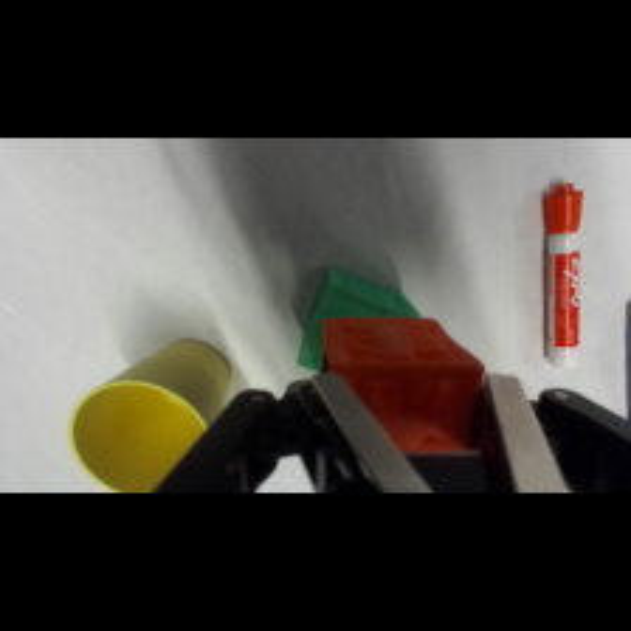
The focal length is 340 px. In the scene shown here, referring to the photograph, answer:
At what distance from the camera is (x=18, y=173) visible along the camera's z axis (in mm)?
224

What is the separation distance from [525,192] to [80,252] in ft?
0.999

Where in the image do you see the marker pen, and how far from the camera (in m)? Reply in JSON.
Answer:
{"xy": [561, 271], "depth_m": 0.223}

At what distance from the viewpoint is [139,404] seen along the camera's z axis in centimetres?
24.4

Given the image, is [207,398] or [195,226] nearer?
[207,398]

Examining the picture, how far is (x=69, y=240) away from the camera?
9.33 inches

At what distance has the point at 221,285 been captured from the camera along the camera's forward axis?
245 millimetres

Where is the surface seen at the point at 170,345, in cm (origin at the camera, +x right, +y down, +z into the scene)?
(-10.7, 1.8, 24.8)

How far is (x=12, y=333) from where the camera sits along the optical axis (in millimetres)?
259

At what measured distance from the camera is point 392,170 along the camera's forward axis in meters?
0.219

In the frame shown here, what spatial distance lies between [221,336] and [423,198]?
173mm

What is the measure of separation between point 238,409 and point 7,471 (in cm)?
33.4

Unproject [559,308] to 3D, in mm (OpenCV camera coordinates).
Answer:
(164, -8, 232)

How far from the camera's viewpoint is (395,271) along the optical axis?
24.0 cm

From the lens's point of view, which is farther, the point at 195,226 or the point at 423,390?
the point at 195,226

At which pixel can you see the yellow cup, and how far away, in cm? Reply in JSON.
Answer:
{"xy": [153, 412], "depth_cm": 25.1}

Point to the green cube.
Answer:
[345, 314]

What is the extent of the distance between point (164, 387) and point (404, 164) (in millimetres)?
196

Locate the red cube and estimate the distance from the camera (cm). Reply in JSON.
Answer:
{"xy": [398, 381], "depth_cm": 11.6}

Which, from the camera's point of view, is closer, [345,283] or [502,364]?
[345,283]

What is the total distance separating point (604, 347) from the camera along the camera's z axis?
253 millimetres
